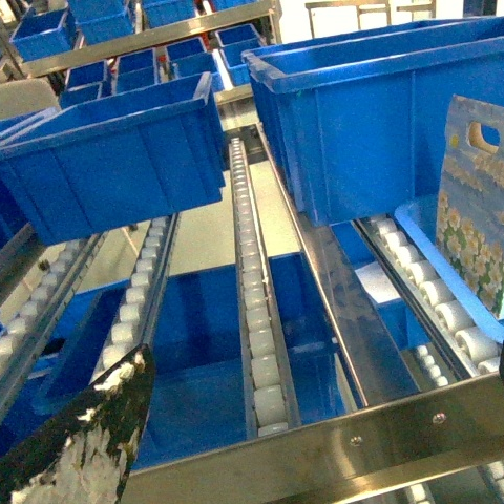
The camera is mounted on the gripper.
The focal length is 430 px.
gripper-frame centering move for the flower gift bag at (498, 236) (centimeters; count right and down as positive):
(+15, +8)
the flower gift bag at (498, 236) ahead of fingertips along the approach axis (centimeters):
21
